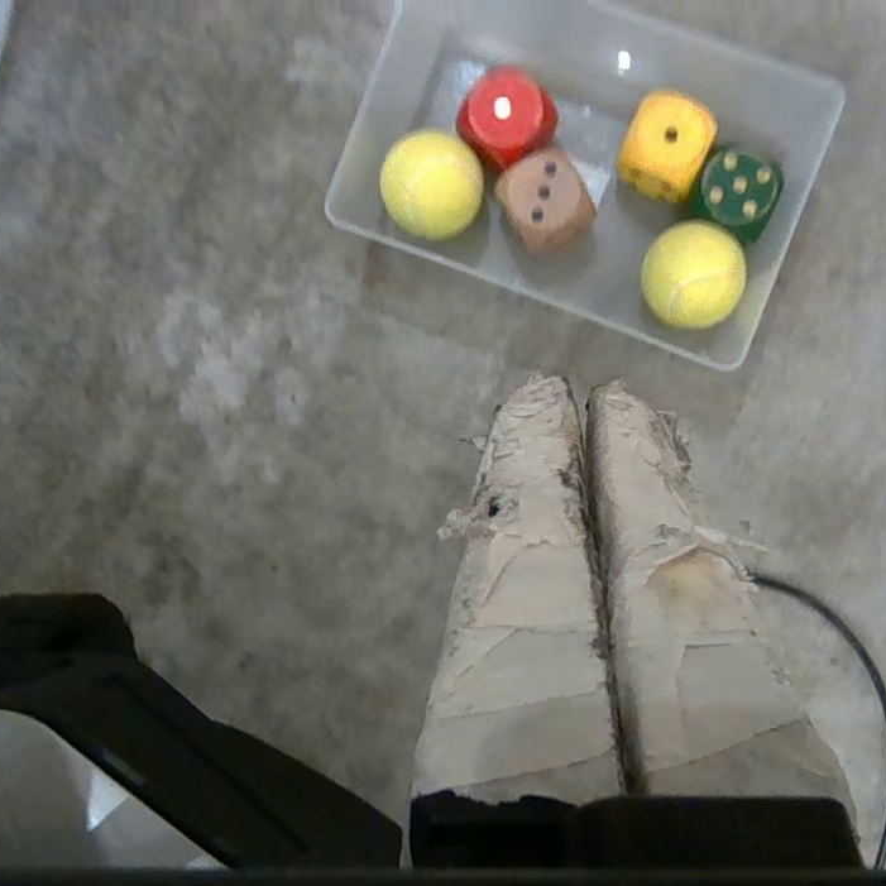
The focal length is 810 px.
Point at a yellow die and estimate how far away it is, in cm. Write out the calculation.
Location: (666, 147)
Endpoints: (629, 127), (702, 162)
Size in the image = √((702 - 629)² + (162 - 127)²) = 81 px
Actual size ≈ 4.9 cm
Distance from the camera = focal length · actual size / size in the image = 810 · 4.9 / 81 = 49.0 cm
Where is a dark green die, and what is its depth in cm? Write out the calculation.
Location: (740, 181)
Endpoints: (701, 173), (774, 209)
Size in the image = √((774 - 701)² + (209 - 173)²) = 81 px
Actual size ≈ 4.9 cm
Distance from the camera = focal length · actual size / size in the image = 810 · 4.9 / 81 = 49.0 cm
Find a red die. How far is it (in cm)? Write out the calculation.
Location: (509, 111)
Endpoints: (474, 149), (539, 85)
Size in the image = √((539 - 474)² + (149 - 85)²) = 91 px
Actual size ≈ 5.6 cm
Distance from the camera = focal length · actual size / size in the image = 810 · 5.6 / 91 = 49.8 cm
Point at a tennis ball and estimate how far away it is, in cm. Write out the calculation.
Location: (431, 181)
Endpoints: (381, 185), (483, 185)
Size in the image = 483 - 381 = 102 px
Actual size ≈ 6.3 cm
Distance from the camera = focal length · actual size / size in the image = 810 · 6.3 / 102 = 50.0 cm
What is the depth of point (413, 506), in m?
0.556
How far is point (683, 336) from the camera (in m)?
0.532
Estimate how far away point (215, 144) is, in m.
0.556
